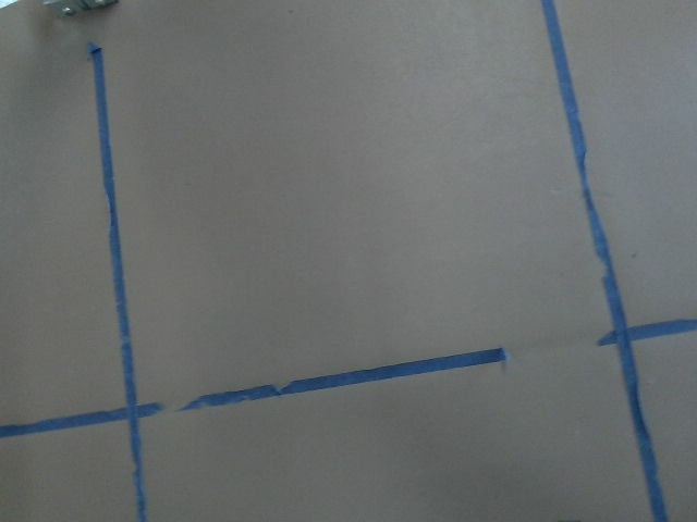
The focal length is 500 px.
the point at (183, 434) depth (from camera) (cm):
41.3
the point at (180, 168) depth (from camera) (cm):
44.3
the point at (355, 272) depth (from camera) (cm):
41.0
